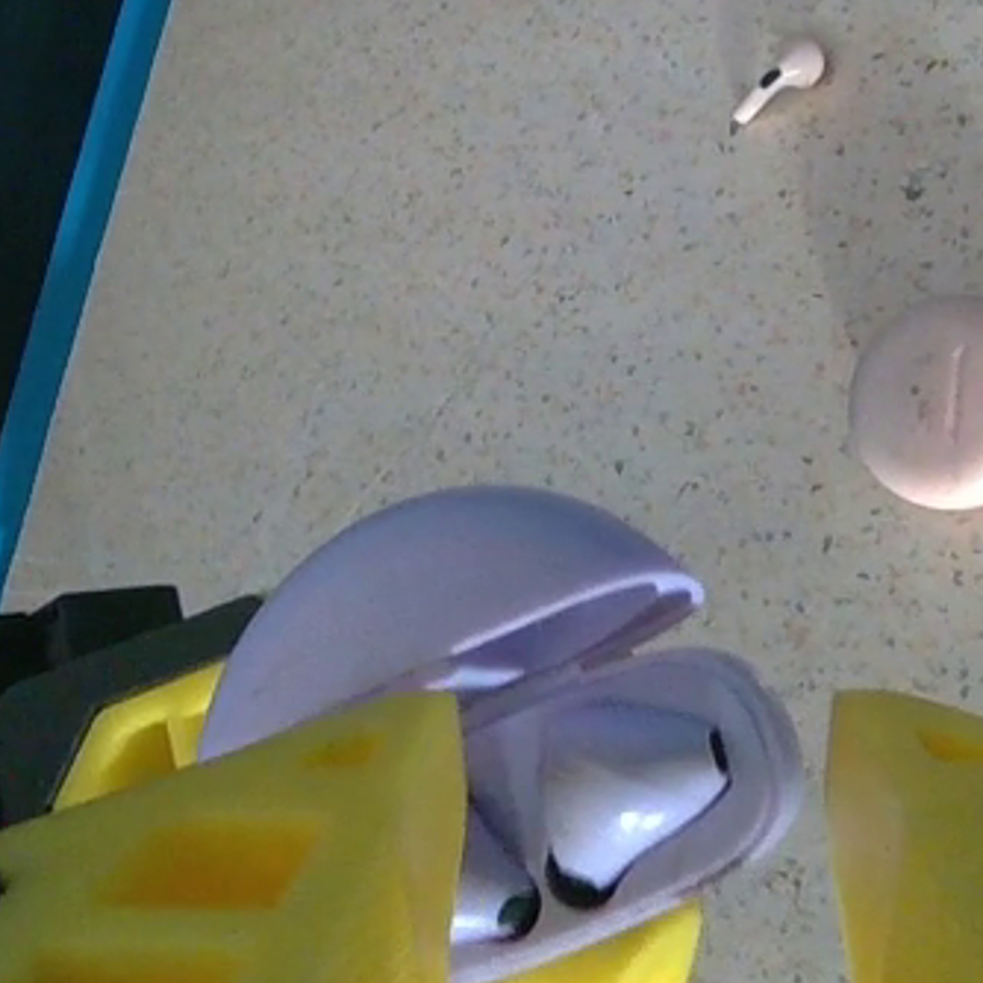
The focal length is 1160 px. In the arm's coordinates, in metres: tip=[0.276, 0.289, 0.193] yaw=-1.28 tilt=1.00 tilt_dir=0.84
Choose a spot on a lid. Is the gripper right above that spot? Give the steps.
Lid: pixel (466, 590)
Where the gripper would land: (702, 747)
Gap right in the picture ≈ -0.010 m
Gap up in the picture ≈ 0.012 m
Picture right, in the arm's axes = (cos(yaw), sin(yaw)) = (cos(-1.28), sin(-1.28)) = (0.287, -0.958)
Picture up, in the arm's axes = (-sin(yaw), cos(yaw)) = (0.958, 0.287)
Move = gap right · picture right + gap up · picture up = -0.010 · (0.287, -0.958) + 0.012 · (0.958, 0.287) = (0.009, 0.013) m
Goal = tip + move = (0.276, 0.289) + (0.009, 0.013) = (0.285, 0.302) m
Length of the move = √(0.009² + 0.013²) = 0.016 m
Lined up (within 0.02 m)? 0.016 < 0.02, so yes
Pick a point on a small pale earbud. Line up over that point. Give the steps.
Small pale earbud: pixel (498, 905)
Where the gripper would land: (702, 747)
Gap right in the picture ≈ -0.016 m
Gap up in the picture ≈ -0.013 m
Picture right, in the arm's axes = (cos(yaw), sin(yaw)) = (cos(-1.28), sin(-1.28)) = (0.287, -0.958)
Picture up, in the arm's axes = (-sin(yaw), cos(yaw)) = (0.958, 0.287)
Move = gap right · picture right + gap up · picture up = -0.016 · (0.287, -0.958) + (-0.013) · (0.958, 0.287) = (-0.017, 0.012) m
Goal = tip + move = (0.276, 0.289) + (-0.017, 0.012) = (0.259, 0.301) m
Length of the move = √((-0.017)² + 0.012²) = 0.021 m
Already lined up (within 0.02 m)? 0.021 ≥ 0.02, so no
